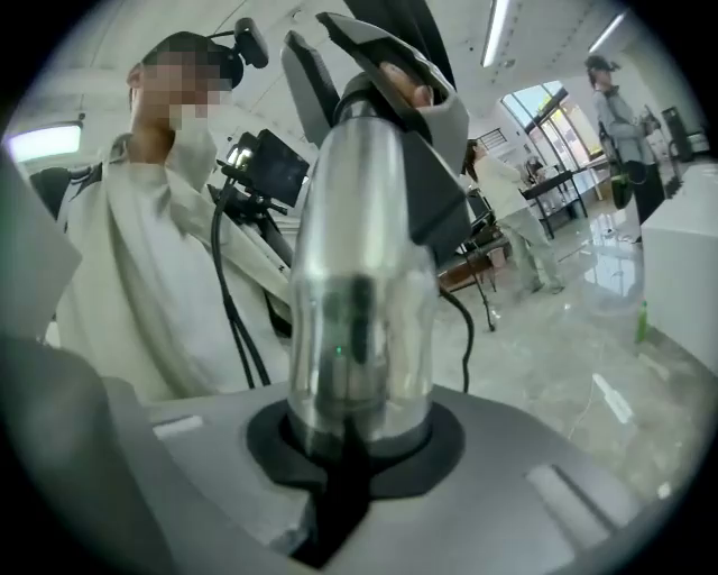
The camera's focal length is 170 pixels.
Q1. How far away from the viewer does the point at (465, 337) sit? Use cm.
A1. The camera is 136.2 centimeters from the point at (465, 337).

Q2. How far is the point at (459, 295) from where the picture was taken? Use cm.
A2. It's 220.4 centimeters away.

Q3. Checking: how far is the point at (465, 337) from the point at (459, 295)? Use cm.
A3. roughly 101.1 centimeters

